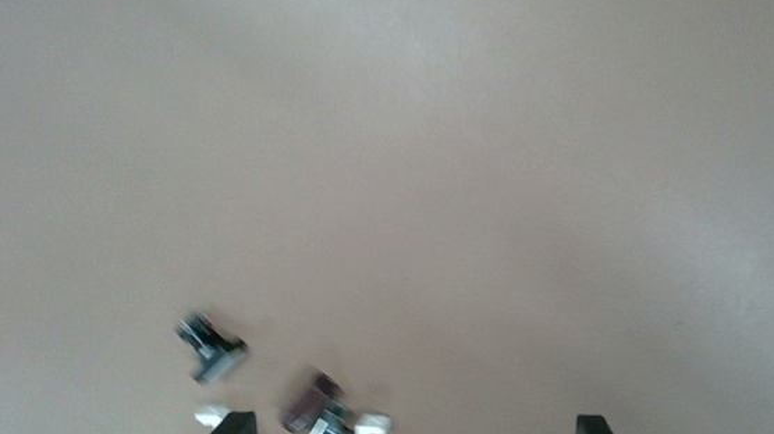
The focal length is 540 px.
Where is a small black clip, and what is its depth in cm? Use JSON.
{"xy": [220, 354], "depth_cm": 54.2}
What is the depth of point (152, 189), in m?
0.536
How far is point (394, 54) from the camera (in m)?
0.487
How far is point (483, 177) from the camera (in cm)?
50.3
